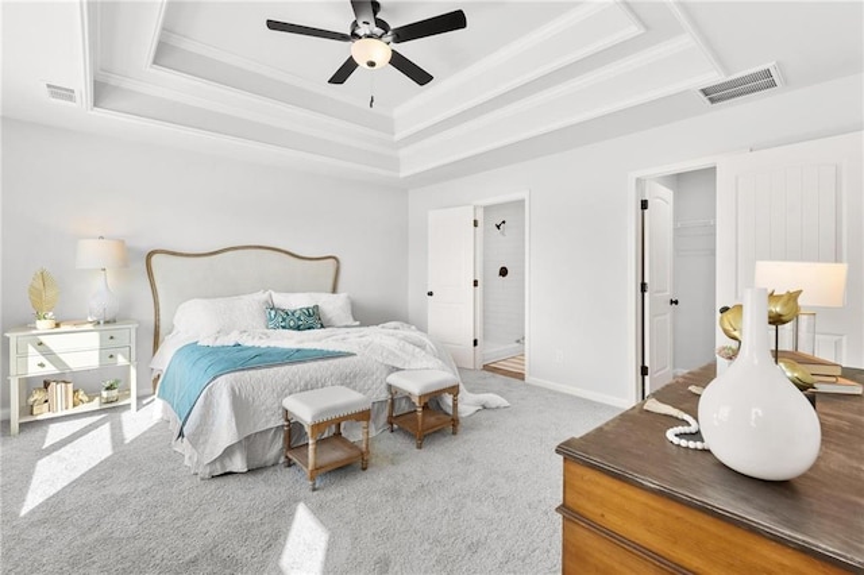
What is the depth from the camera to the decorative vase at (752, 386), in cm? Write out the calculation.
Edges: (745, 292), (815, 462)
True size across the view ≈ 34.1 cm
Size in the image = √((815 − 745)² + (462 − 292)²) = 184 px
Focal length ≈ 400 px
Depth = focal length × true size ÷ size in the image = 400 × 34.1 ÷ 184 = 74.1 cm
